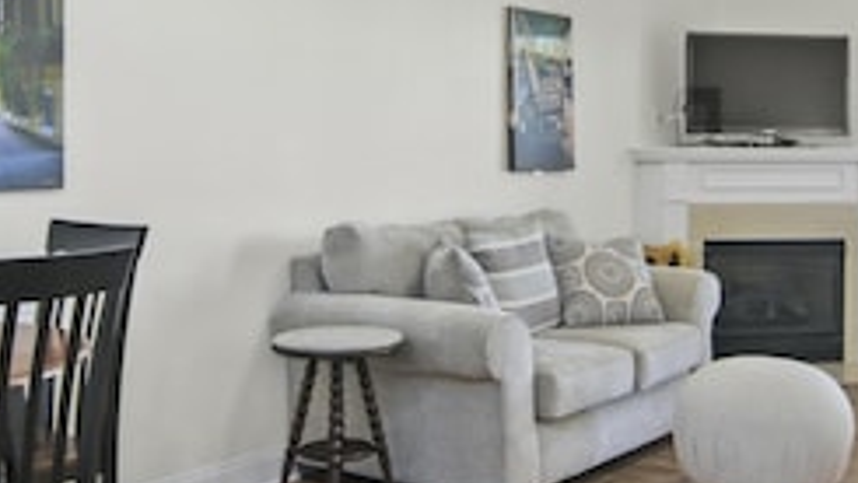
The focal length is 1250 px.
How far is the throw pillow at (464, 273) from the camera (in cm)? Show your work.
Edge pixels: (421, 287), (492, 288)
Physical size ≈ 26.1 cm
Apparent size = √((492 - 421)² + (288 - 287)²) = 71 px
Distance from the camera = focal length · physical size / apparent size = 1250 · 26.1 / 71 = 459.5 cm
